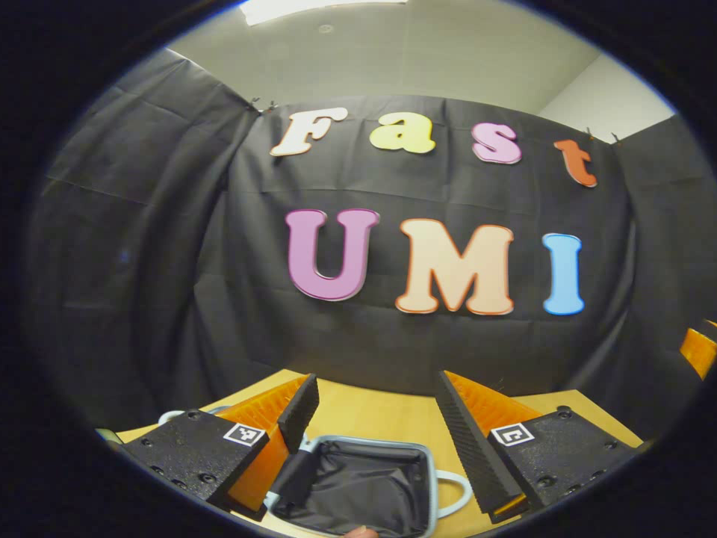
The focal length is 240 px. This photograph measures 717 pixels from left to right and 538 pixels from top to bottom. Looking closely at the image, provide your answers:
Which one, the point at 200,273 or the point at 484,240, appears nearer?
the point at 484,240

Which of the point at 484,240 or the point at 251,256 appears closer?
the point at 484,240

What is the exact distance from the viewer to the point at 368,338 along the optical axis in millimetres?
536

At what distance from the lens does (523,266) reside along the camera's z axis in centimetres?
45.1

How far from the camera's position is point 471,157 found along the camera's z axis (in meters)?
0.48

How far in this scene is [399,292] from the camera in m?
0.52

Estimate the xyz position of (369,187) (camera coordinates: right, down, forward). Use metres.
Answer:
(0.023, -0.219, 0.533)

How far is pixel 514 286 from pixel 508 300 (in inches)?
1.54

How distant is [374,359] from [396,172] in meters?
0.51

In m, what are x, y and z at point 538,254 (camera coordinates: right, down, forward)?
(0.413, -0.041, 0.439)

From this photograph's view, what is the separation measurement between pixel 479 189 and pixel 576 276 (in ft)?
1.14

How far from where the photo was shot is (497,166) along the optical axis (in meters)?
0.46

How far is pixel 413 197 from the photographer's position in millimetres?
503

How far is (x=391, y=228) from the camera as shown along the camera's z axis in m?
0.52

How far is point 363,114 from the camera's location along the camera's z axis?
54.9 centimetres

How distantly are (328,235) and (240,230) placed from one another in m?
0.29

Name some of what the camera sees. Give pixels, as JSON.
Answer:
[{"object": "suitcase", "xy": [356, 486]}, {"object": "pale handle", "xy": [457, 493]}, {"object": "wooden table", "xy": [379, 415]}]
